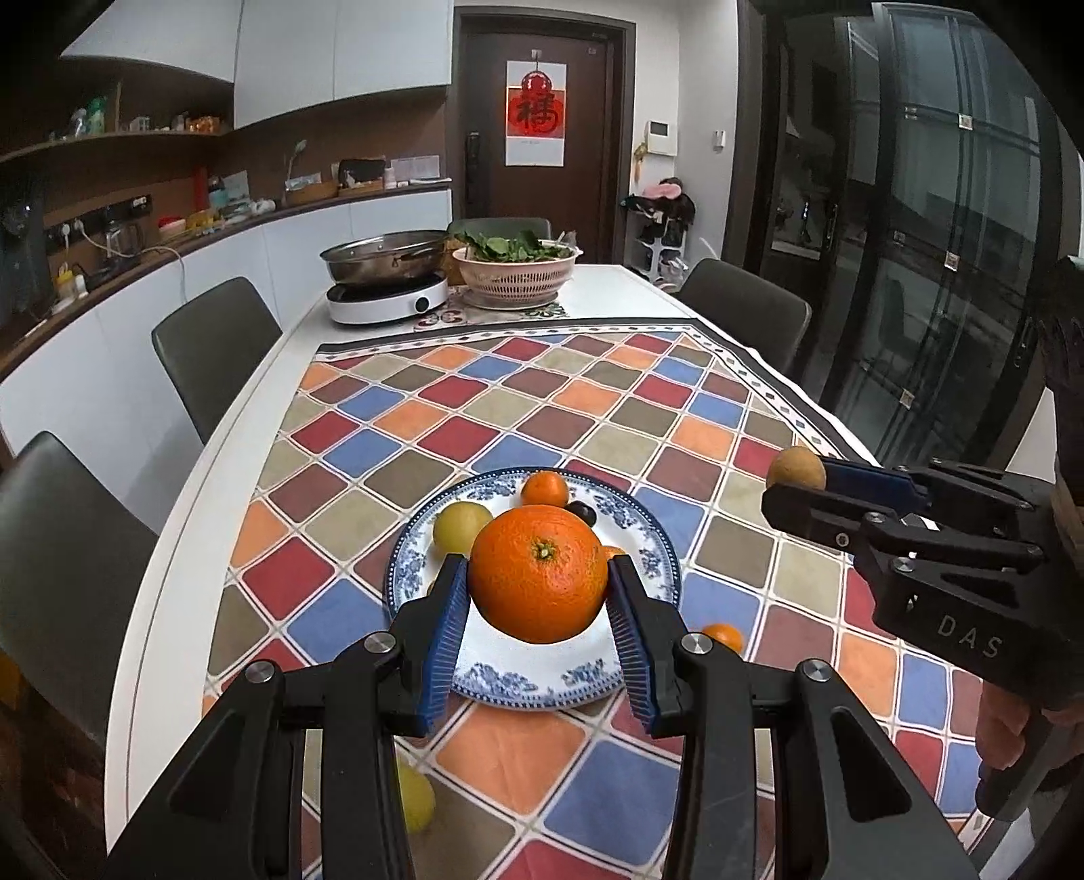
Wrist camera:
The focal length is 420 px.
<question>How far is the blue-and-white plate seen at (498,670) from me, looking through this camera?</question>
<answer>About 23.6 cm</answer>
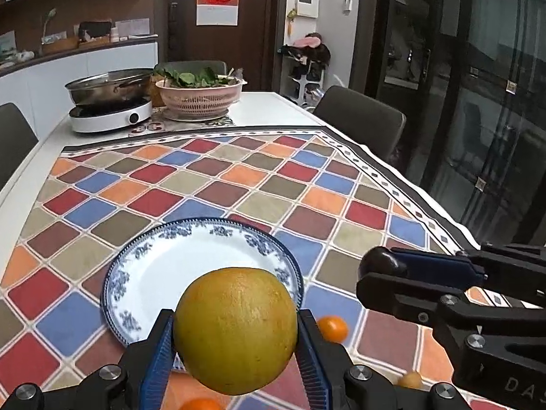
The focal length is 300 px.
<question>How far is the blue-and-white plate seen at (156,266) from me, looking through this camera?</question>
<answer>About 33.6 cm</answer>
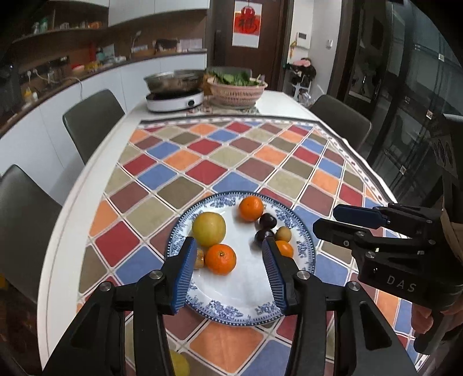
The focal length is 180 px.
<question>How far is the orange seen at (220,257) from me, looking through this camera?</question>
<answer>About 20.7 cm</answer>
